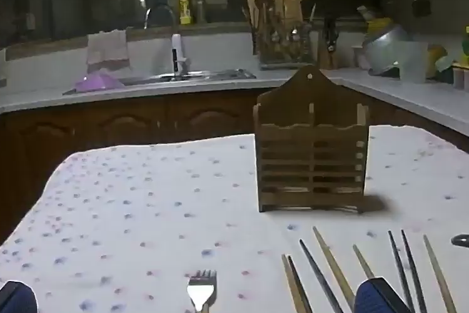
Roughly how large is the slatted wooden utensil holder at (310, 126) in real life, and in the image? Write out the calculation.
Real size: about 19.0 cm
Edges: (310, 207), (311, 65)
Apparent size = sqrt((311 - 310)^2 + (207 - 65)^2) = 142 px
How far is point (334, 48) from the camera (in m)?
1.731
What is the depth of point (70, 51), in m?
1.951
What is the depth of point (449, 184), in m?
0.510
